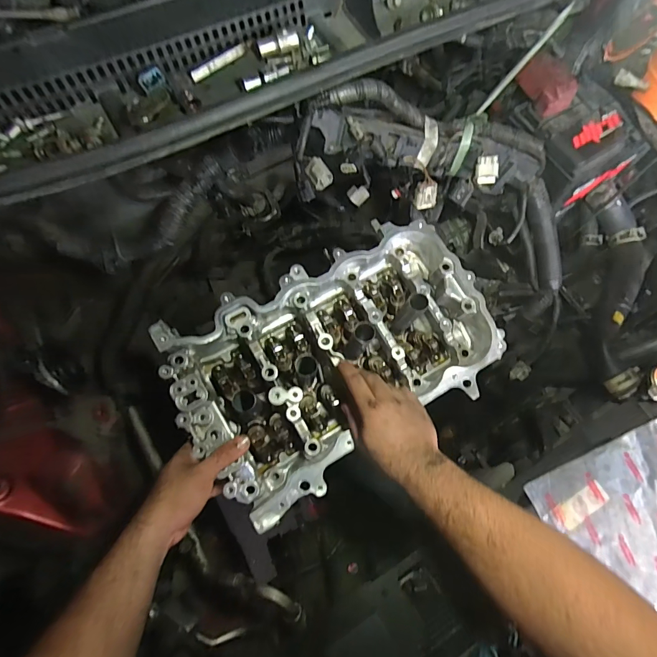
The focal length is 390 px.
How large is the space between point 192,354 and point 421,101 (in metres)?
0.527

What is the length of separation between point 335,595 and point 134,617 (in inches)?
22.24

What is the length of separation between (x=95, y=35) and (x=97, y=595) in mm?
461

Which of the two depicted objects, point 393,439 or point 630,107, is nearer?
point 393,439

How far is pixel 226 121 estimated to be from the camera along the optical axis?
0.356 metres

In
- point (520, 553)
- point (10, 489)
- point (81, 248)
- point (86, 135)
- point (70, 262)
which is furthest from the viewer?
point (70, 262)

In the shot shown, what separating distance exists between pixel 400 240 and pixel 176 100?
301 millimetres

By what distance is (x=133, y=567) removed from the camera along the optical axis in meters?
0.344

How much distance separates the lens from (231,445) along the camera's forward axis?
0.422 meters

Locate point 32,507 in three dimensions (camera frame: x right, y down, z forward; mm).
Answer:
(-382, 236, 507)

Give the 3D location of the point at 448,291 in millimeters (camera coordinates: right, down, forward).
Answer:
(167, -48, 529)

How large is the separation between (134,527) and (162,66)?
43.1cm

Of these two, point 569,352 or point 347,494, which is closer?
point 569,352

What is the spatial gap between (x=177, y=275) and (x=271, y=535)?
2.342 feet

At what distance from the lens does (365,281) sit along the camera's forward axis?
1.890 ft

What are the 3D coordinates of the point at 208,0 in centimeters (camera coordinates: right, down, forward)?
(-10.2, -28.2, 36.9)

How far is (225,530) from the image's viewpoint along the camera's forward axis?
0.670 metres

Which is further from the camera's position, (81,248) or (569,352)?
(569,352)

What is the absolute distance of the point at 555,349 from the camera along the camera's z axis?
0.754 m

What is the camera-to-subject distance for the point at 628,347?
21.25 inches

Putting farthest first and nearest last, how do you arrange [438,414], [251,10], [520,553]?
[438,414] > [251,10] > [520,553]

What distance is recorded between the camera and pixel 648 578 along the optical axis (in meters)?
0.380

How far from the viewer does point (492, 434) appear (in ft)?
2.310
